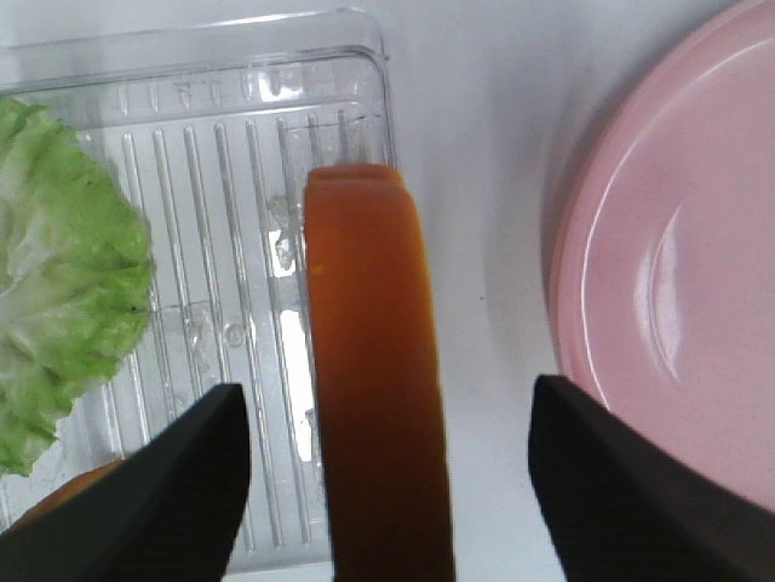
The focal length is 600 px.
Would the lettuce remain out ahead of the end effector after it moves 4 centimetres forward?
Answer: Yes.
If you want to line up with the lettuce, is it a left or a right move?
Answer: Left.
